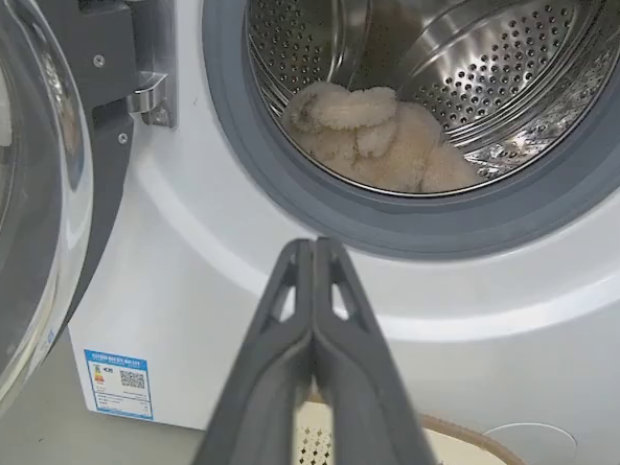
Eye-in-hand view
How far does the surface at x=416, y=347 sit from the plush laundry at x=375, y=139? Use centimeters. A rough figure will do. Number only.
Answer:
23
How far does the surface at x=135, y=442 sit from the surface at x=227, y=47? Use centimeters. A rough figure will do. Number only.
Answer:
48
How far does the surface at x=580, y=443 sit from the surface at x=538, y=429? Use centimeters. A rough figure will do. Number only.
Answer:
5
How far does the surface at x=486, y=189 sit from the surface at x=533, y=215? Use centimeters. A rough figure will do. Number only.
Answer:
7
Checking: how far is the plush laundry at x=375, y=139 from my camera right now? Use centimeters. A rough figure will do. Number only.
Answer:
56
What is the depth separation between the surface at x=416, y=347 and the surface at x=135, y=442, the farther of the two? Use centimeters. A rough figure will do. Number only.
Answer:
13
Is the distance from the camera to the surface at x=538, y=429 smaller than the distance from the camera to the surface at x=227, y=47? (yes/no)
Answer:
no
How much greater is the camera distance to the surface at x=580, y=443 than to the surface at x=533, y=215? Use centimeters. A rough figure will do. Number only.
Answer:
13
